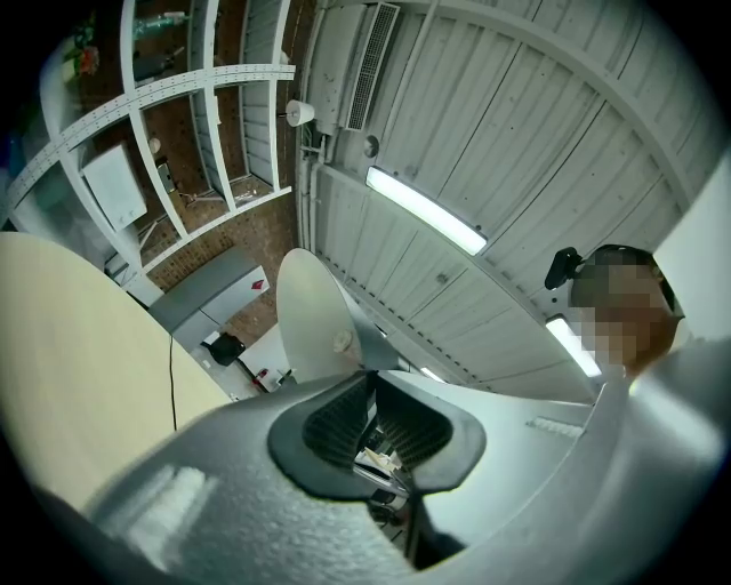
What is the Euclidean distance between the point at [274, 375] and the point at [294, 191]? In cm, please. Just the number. 389
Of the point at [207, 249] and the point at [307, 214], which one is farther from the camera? point at [307, 214]
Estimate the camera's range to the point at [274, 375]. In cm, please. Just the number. 358
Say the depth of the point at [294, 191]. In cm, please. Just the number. 217
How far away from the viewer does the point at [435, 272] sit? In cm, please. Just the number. 206
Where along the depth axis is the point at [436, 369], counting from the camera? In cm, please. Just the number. 333
